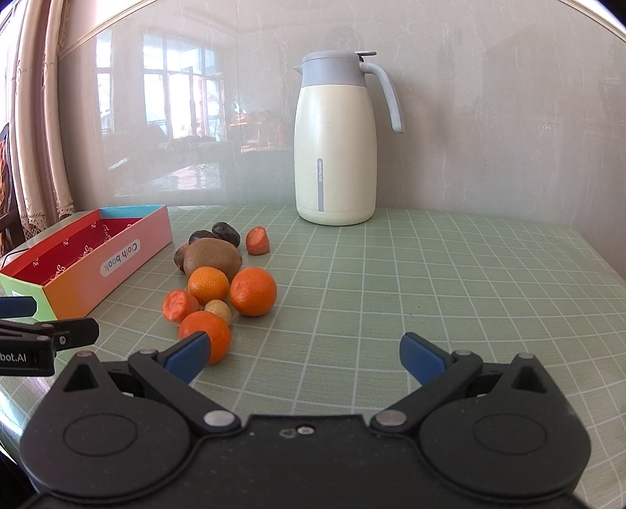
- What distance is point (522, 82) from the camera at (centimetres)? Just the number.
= 34.3
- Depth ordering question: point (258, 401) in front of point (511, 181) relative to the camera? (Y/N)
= Y.
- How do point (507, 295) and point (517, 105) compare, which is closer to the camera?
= point (507, 295)
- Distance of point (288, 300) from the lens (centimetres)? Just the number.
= 27.0
